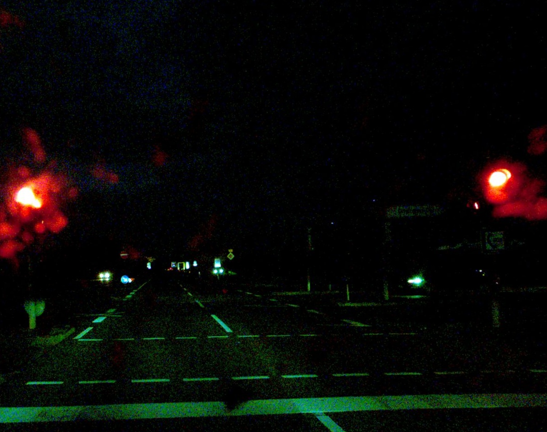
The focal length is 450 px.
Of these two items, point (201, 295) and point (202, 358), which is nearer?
point (202, 358)

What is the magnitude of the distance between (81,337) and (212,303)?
10.2 metres

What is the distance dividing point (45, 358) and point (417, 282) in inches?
830

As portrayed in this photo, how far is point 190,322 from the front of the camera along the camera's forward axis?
39.7 ft

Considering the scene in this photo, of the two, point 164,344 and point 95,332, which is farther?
point 95,332

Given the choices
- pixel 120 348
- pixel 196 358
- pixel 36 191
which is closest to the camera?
pixel 196 358

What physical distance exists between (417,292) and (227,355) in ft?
66.4

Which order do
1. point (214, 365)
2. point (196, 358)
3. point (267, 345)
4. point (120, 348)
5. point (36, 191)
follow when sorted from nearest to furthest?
point (214, 365), point (196, 358), point (120, 348), point (267, 345), point (36, 191)

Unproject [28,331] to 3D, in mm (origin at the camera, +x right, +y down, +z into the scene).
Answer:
(-5586, 2593, 9153)

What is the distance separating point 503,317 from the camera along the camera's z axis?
14.1 m

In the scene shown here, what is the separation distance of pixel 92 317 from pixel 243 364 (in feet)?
27.0

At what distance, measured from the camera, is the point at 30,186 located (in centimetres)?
995

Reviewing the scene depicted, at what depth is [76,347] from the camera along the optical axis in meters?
7.89

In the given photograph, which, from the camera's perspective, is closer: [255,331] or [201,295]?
[255,331]

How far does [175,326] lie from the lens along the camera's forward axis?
1135cm

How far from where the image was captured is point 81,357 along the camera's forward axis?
22.8 ft

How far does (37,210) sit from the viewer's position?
10001 millimetres

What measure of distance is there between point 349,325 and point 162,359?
6.20 meters

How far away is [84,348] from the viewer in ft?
25.6

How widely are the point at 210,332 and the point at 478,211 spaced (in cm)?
663

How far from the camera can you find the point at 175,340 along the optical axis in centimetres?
905

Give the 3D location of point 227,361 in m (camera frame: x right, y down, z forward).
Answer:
(-0.72, 2.31, 7.08)

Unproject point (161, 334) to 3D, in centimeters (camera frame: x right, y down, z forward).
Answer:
(-254, 269, 994)
